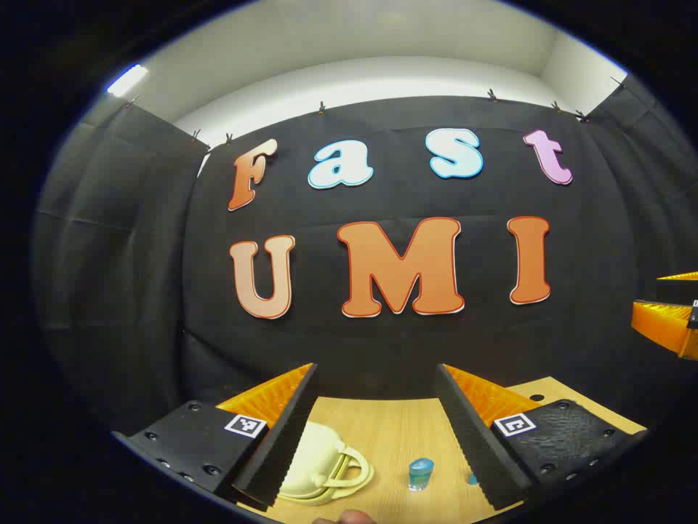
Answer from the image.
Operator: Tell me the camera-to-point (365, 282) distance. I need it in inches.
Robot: About 29.4 inches.
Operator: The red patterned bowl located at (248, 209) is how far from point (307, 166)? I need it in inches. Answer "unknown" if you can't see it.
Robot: unknown
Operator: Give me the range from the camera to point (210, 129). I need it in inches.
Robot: About 45.9 inches.
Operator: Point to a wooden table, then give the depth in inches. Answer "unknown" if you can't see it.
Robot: (384, 429), 21.3 inches
